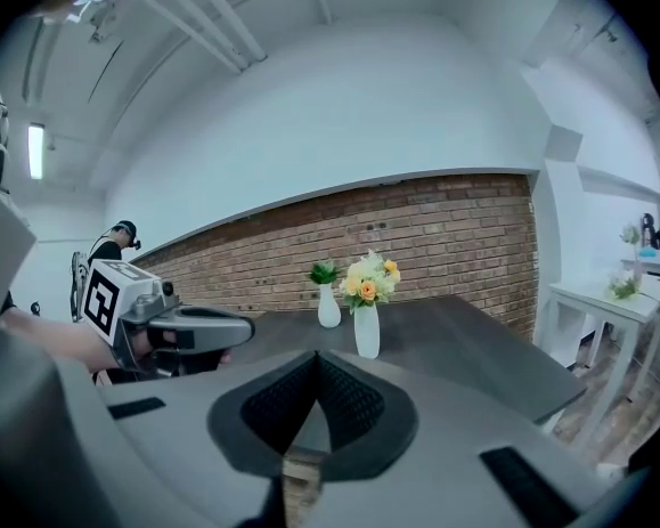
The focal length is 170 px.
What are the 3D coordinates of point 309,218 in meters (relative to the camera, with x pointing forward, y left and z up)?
(1.025, 0.124, 0.280)

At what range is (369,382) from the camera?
2.62 inches

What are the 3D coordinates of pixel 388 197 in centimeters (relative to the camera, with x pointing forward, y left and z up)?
(92.2, -33.2, 37.5)

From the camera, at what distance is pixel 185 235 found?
1.12 metres

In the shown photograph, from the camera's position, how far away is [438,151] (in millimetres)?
719

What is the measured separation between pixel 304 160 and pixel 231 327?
961mm

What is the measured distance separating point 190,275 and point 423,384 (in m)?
1.79

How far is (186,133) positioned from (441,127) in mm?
1964

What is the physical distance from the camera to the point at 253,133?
2.981ft

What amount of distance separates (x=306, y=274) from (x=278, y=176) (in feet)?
2.00

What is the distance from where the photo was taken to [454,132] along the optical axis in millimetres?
686

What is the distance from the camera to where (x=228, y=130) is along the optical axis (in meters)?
0.94

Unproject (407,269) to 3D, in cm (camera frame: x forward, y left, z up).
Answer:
(93.4, -44.0, -3.1)

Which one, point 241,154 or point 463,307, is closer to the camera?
point 463,307

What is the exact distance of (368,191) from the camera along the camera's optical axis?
940 mm

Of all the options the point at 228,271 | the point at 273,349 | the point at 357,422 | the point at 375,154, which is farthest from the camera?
the point at 228,271

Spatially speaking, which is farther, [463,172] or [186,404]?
[463,172]

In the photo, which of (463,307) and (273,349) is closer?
(273,349)

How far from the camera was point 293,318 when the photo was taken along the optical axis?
94.2 centimetres

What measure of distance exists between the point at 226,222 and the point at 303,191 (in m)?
0.71

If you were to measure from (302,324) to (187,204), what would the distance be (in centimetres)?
128.2

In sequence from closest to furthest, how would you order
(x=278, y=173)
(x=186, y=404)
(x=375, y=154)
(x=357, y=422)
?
(x=186, y=404)
(x=357, y=422)
(x=375, y=154)
(x=278, y=173)

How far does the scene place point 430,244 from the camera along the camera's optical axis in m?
0.90
